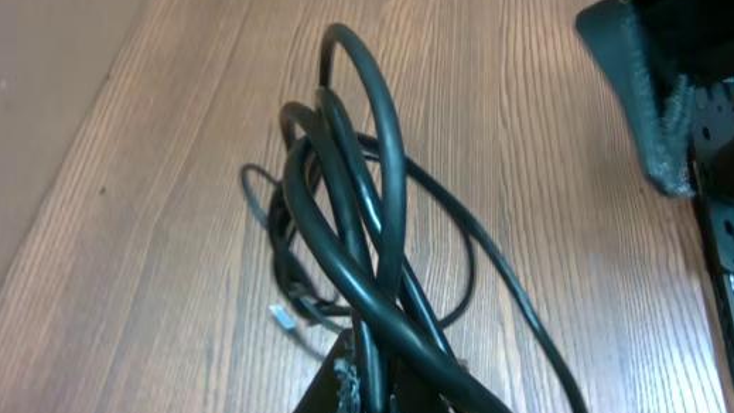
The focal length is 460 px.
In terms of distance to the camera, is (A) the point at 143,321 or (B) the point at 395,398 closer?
(B) the point at 395,398

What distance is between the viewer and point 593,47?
17.0 cm

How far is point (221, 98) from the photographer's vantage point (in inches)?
23.85

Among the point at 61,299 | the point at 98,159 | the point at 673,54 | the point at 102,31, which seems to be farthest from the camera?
the point at 102,31

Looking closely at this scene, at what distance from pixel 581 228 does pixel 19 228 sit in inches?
24.84

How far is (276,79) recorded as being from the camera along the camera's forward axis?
0.611m

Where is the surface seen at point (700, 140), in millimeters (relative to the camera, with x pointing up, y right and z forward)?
(70, 357, 475)

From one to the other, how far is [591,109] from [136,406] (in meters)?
0.587

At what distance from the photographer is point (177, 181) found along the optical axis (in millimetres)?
556

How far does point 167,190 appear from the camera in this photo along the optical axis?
552mm

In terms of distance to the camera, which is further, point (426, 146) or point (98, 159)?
point (98, 159)

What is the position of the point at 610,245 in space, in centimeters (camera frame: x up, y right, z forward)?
(-4.0, 25.2, 46.8)

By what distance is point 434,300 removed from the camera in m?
0.462

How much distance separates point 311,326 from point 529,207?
262 mm

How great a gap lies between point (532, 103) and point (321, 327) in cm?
36.0

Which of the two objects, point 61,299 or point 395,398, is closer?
point 395,398

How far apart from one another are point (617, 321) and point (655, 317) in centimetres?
3.7

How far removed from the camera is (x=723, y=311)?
0.420 m

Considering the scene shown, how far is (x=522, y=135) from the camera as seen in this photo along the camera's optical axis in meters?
0.535

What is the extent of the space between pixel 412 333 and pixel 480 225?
424 mm

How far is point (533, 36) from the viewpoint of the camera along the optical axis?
23.64 inches

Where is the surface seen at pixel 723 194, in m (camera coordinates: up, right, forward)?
(0.012, 0.351, 0.439)

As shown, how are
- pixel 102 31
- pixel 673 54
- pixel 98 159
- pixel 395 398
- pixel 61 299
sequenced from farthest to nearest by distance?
pixel 102 31
pixel 98 159
pixel 61 299
pixel 673 54
pixel 395 398
